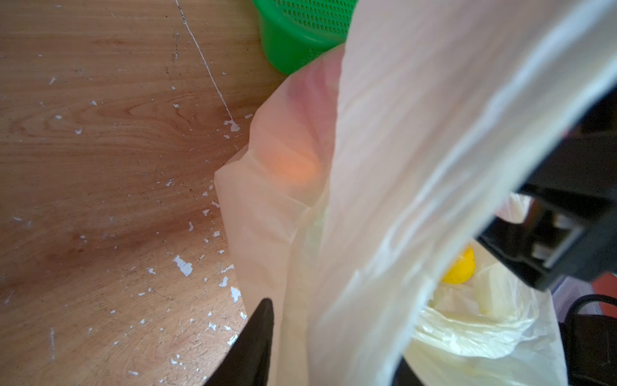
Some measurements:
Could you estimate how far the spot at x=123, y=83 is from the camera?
20.9cm
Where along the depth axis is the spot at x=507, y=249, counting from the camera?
9.7cm
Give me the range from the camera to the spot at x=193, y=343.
19.3cm
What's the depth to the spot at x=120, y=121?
20.3cm
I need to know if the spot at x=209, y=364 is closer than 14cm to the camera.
no
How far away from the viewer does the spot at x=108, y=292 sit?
17.8cm
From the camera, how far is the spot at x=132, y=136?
20.4cm
